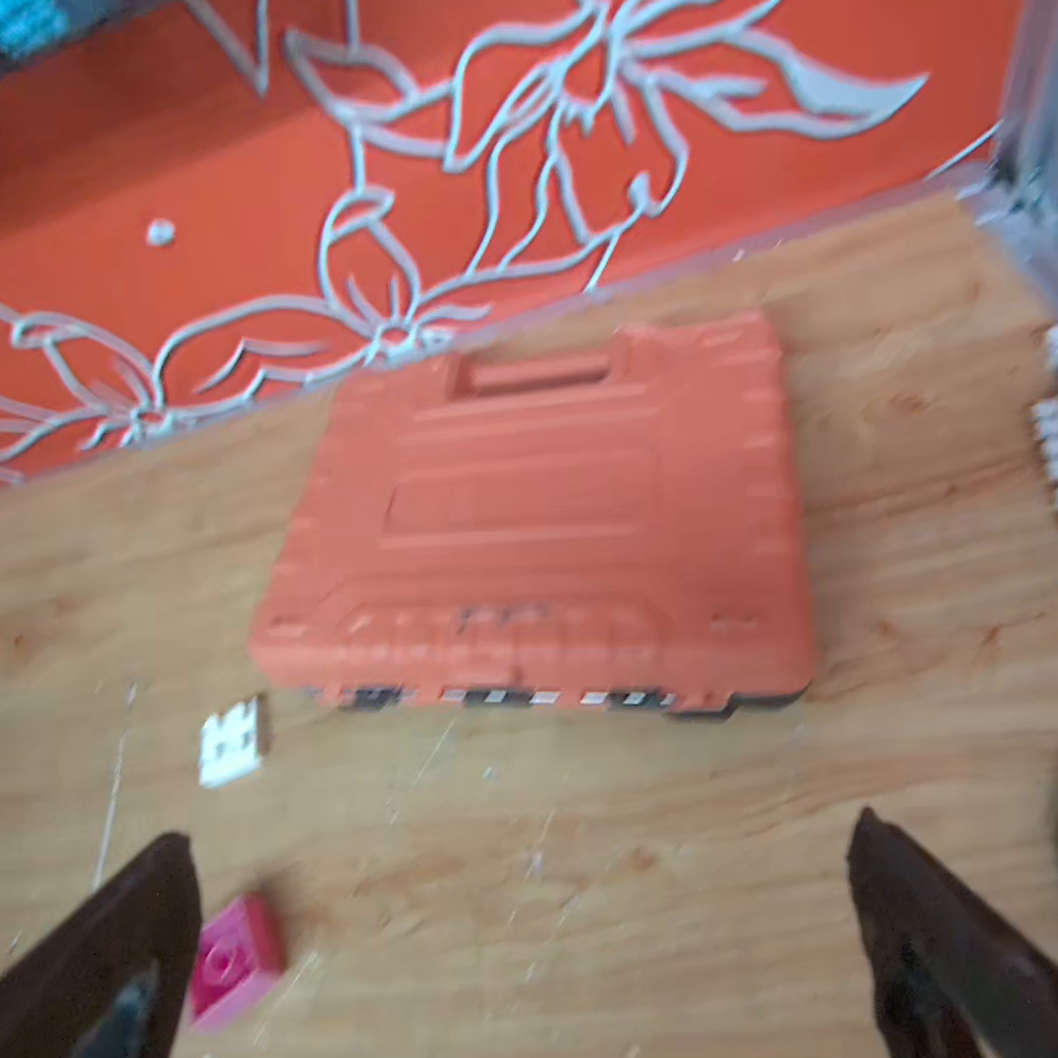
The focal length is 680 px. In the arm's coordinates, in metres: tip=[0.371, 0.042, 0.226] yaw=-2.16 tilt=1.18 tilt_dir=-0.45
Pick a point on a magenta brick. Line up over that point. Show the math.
Magenta brick: at (233, 960)
Where the gripper would land: (713, 1006)
Offset right in the picture ≈ -0.197 m
Offset up in the picture ≈ 0.016 m
Picture right, in the arm's axes = (cos(yaw), sin(yaw)) = (cos(-2.16), sin(-2.16)) = (-0.556, -0.831)
Picture up, in the arm's axes = (-sin(yaw), cos(yaw)) = (0.831, -0.556)
Move = offset right × picture right + offset up × picture up = -0.197 × (-0.556, -0.831) + 0.016 × (0.831, -0.556) = (0.123, 0.155) m
Goal = tip + move = (0.371, 0.042) + (0.123, 0.155) = (0.494, 0.197) m
Distance to move = √(0.123² + 0.155²) = 0.198 m
Lined up to begin with (within 0.02 m)? 0.198 ≥ 0.02, so no
